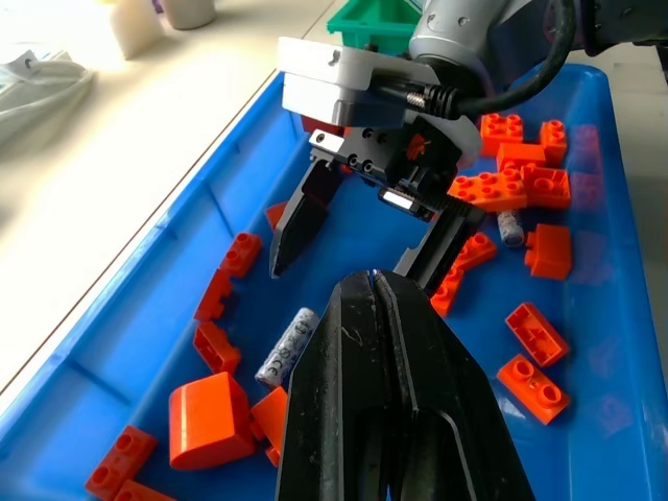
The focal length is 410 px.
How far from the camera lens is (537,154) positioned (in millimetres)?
275

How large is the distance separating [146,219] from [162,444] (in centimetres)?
16.3

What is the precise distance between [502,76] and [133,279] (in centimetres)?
19.6

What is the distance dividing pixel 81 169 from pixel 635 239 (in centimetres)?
39.4

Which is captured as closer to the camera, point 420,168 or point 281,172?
point 420,168

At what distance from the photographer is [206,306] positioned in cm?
22.9

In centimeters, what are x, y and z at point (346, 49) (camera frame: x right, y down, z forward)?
(0.5, -6.6, 13.2)

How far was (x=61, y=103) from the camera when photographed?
410mm

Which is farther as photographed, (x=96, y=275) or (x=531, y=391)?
(x=96, y=275)

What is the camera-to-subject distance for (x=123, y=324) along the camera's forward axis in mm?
191

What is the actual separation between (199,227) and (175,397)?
0.308ft

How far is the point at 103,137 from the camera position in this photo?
14.95 inches

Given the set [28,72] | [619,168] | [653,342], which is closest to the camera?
[653,342]

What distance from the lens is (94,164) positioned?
13.97 inches

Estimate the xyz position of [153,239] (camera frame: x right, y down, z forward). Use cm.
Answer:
(-8.9, -0.7, 20.5)

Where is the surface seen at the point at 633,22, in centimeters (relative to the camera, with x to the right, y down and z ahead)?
(12.9, -9.9, 17.3)

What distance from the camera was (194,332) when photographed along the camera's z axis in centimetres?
22.9

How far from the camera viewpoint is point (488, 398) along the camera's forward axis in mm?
61

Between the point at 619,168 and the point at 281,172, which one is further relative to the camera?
the point at 281,172

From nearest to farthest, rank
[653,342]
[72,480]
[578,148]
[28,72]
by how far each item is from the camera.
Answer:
[653,342] → [72,480] → [578,148] → [28,72]

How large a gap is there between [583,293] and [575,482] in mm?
84

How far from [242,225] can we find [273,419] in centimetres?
13.1

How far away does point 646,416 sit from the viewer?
13.1 cm
